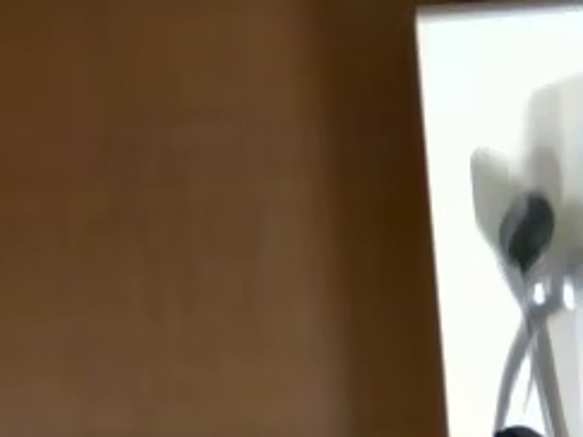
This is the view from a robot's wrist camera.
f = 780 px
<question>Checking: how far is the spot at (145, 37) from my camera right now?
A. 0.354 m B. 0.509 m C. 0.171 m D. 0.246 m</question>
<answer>A. 0.354 m</answer>
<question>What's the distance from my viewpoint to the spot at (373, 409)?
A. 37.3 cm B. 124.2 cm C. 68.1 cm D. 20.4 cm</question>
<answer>A. 37.3 cm</answer>
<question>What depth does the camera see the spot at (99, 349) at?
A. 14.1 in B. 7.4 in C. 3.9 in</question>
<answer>A. 14.1 in</answer>
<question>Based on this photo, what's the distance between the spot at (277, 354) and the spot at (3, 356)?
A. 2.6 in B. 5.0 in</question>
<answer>B. 5.0 in</answer>
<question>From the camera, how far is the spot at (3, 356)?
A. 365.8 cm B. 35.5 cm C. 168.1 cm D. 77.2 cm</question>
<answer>B. 35.5 cm</answer>
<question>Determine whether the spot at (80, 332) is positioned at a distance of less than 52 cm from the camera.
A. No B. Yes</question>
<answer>B. Yes</answer>
